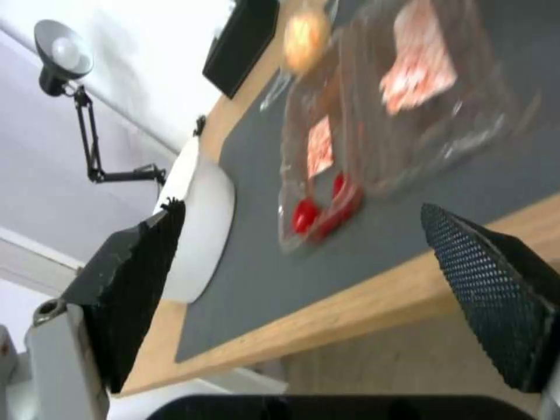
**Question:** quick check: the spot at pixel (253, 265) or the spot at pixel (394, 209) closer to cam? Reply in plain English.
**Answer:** The spot at pixel (394, 209) sits closer.

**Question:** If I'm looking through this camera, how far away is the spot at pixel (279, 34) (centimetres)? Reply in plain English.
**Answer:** I'd say 66.4 cm.

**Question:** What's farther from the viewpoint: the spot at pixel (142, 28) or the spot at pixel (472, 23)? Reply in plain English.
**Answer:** Probably the spot at pixel (142, 28).

